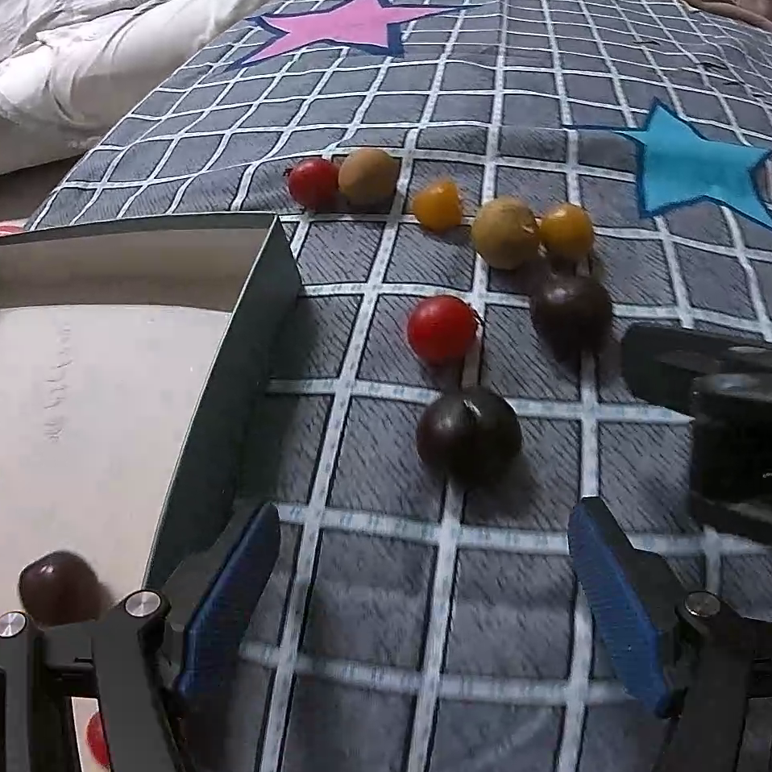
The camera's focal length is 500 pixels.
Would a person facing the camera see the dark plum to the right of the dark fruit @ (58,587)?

No.

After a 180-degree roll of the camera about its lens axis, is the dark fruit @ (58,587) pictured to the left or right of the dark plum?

Right.

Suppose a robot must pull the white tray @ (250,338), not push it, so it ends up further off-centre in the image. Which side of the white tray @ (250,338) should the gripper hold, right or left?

Left.

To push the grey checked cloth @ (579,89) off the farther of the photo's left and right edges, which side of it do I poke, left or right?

Right.

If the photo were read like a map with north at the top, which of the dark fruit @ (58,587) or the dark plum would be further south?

The dark fruit.

